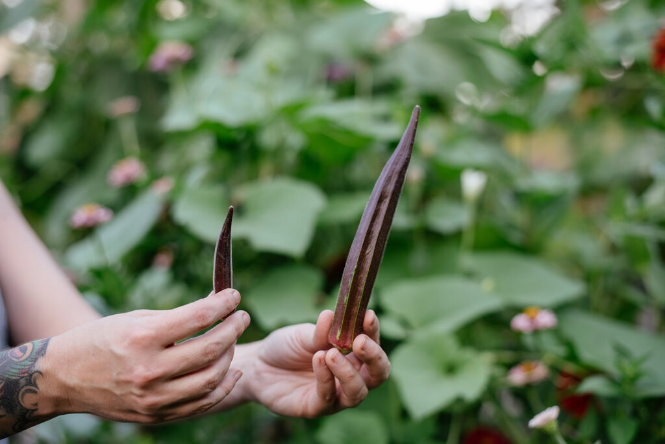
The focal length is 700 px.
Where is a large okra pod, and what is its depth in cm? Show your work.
Pixel: (369, 244)
Edge pixels: (338, 348), (415, 106)
Size in pixels = sqrt((415 - 338)^2 + (348 - 106)^2) = 254 px
Actual size: about 19.0 cm
Distance from the camera = focal length * actual size / size in pixels = 700 * 19.0 / 254 = 52.4 cm
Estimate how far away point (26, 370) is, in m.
0.52
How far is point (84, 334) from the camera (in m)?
0.50
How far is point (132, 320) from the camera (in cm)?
49.1
